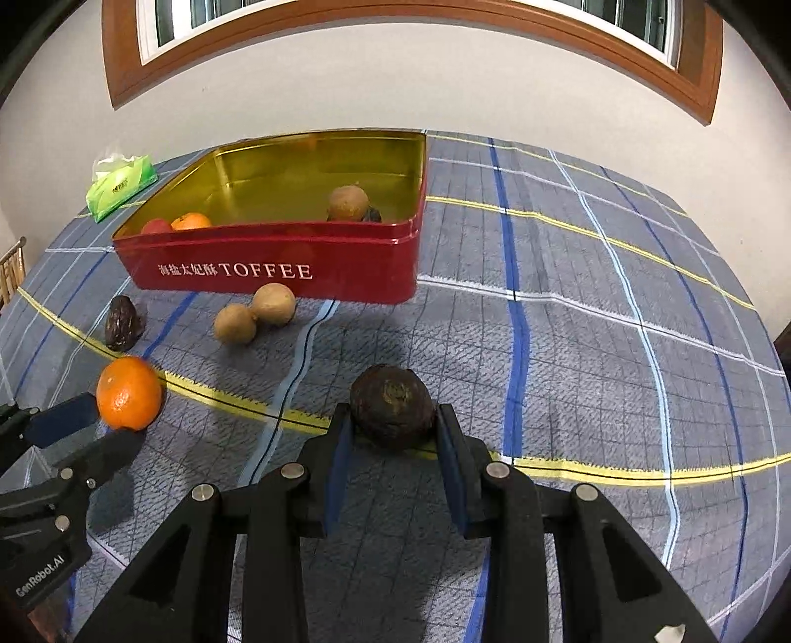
Prompt: open gripper how much for the dark wrinkled fruit at pixel column 391, row 402? Use a full sentence.
Response: The real-world width of the dark wrinkled fruit at pixel column 391, row 402 is close to 3.2 centimetres.

Prompt: Camera-to-dark wrinkled fruit at pixel column 391, row 402 range? Use a full sentence.
Response: The distance between the lens and the dark wrinkled fruit at pixel column 391, row 402 is 11.0 centimetres.

Prompt: Please report the distance between the lens and the brown round fruit at pixel column 235, row 322. Use a full sentence.
Response: The distance from the camera to the brown round fruit at pixel column 235, row 322 is 13.8 centimetres.

Prompt: what's the real distance the dark wrinkled fruit at pixel column 391, row 402 to the brown round fruit at pixel column 235, row 322
Use a full sentence.
Response: In the real scene, the dark wrinkled fruit at pixel column 391, row 402 and the brown round fruit at pixel column 235, row 322 are separated by 8.9 centimetres, point to point.

